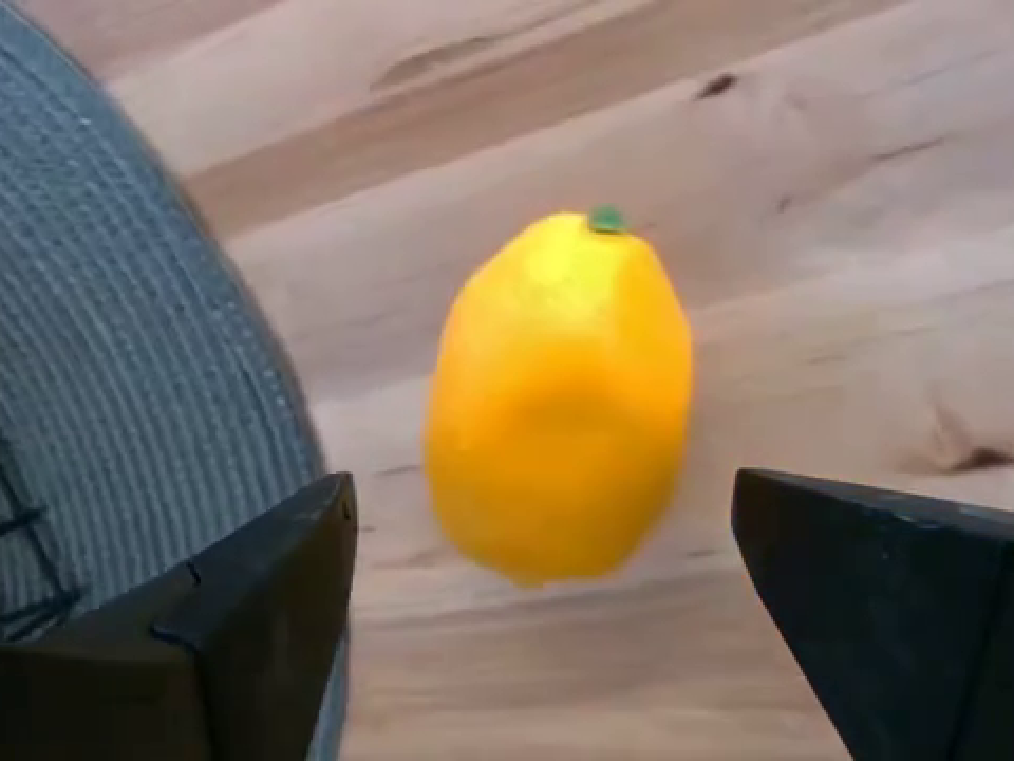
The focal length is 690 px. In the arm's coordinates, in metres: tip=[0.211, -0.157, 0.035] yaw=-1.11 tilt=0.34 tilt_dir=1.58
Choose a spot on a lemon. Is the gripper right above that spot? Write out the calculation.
Lemon: pixel (560, 392)
Going straight down, the gripper lands at: (552, 496)
Error right in the picture ≈ 0.001 m
Error up in the picture ≈ 0.017 m
Picture right, in the arm's axes = (cos(yaw), sin(yaw)) = (cos(-1.11), sin(-1.11)) = (0.445, -0.896)
Picture up, in the arm's axes = (-sin(yaw), cos(yaw)) = (0.896, 0.445)
Move = error right × picture right + error up × picture up = 0.001 × (0.445, -0.896) + 0.017 × (0.896, 0.445) = (0.016, 0.007) m
Goal = tip + move = (0.211, -0.157) + (0.016, 0.007) = (0.227, -0.150) m
Distance to move = √(0.016² + 0.007²) = 0.017 m
Lined up (within 0.02 m)? 0.017 < 0.02, so yes
